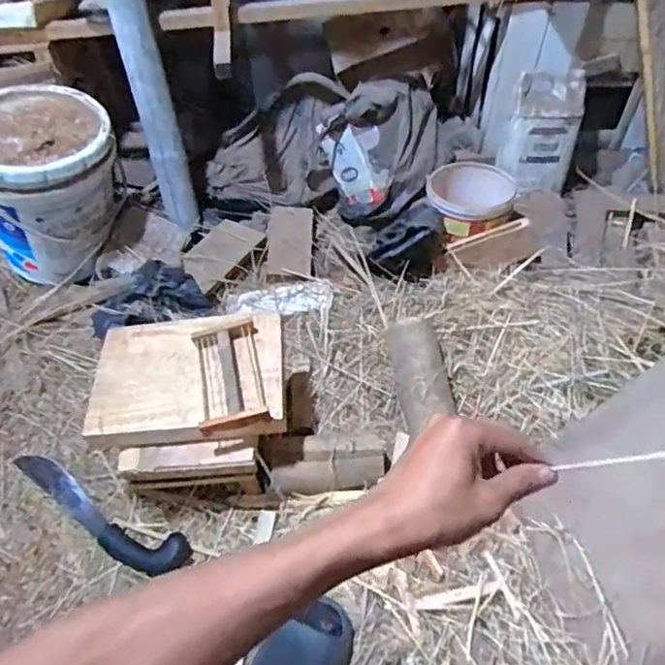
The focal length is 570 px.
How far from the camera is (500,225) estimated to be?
1123 mm

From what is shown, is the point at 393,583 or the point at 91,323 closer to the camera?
the point at 393,583

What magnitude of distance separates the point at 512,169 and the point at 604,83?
0.27 metres

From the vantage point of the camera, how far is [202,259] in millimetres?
1171

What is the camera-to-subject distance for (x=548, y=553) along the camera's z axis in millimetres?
837

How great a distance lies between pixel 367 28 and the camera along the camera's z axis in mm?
1414

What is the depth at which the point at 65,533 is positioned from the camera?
35.01 inches

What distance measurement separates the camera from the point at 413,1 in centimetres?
116.3

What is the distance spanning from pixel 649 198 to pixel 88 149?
115.5cm

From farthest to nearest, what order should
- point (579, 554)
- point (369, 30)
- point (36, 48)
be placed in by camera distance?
point (369, 30)
point (36, 48)
point (579, 554)

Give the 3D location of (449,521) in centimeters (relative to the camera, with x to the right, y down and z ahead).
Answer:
(6.9, 11.1, 36.4)

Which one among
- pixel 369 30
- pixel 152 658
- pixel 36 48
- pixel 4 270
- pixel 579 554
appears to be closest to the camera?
pixel 152 658

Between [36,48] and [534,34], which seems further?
[534,34]

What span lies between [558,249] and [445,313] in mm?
324

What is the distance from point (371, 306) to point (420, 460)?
0.75 meters

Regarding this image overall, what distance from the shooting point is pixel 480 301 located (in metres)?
1.07

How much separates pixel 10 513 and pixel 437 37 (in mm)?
1430

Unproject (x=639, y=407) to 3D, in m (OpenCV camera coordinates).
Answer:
(0.377, 0.088, 0.752)

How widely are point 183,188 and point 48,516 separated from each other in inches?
27.59

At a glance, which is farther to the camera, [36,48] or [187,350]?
[36,48]

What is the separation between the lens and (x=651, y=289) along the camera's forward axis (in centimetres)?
106.1

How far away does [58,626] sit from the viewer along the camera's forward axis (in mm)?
310

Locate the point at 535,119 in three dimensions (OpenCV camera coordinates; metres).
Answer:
(0.450, -0.478, 1.261)
